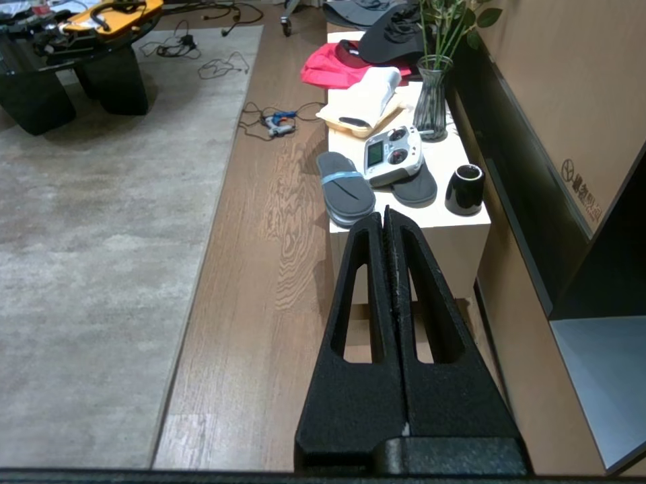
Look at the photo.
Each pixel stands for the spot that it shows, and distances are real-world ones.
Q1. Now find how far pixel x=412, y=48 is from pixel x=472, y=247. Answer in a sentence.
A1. As the crow flies, pixel x=472, y=247 to pixel x=412, y=48 is 76.5 cm.

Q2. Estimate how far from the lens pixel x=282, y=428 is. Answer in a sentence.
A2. Seen from the camera, pixel x=282, y=428 lies at a depth of 111.8 cm.

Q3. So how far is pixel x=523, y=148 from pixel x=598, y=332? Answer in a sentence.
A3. In the real scene, pixel x=523, y=148 and pixel x=598, y=332 are separated by 44.3 cm, point to point.

